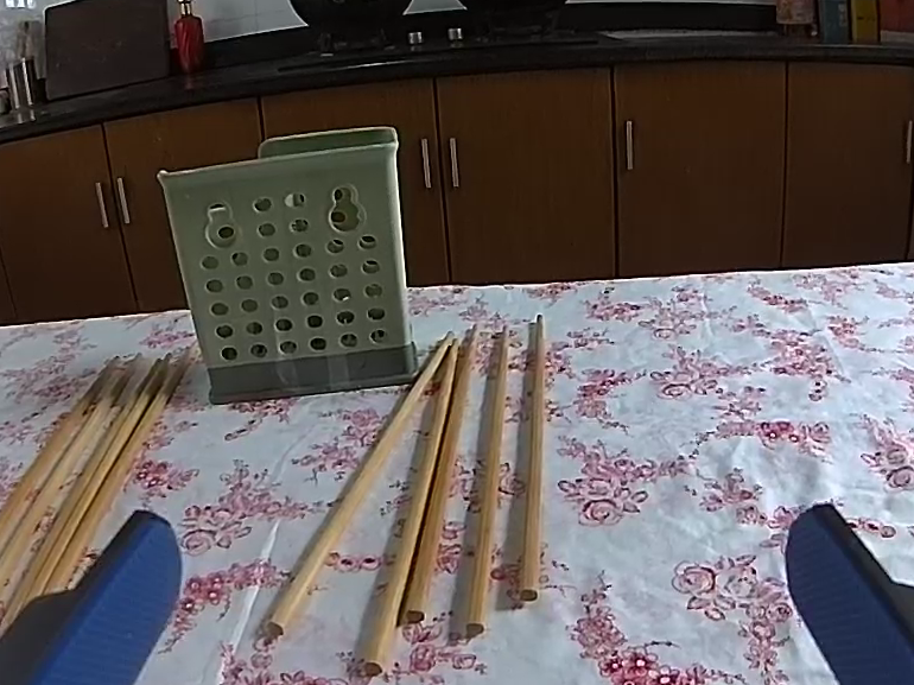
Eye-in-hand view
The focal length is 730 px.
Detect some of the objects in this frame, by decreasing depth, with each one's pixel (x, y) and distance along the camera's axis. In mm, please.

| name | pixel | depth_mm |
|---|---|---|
| green plastic basket | [291, 255] | 394 |
| wooden chopstick | [48, 556] | 280 |
| wooden chopstick | [68, 570] | 272 |
| wooden chopstick | [291, 597] | 263 |
| wooden chopstick | [476, 597] | 262 |
| wooden chopstick | [414, 604] | 258 |
| wooden chopstick | [383, 614] | 254 |

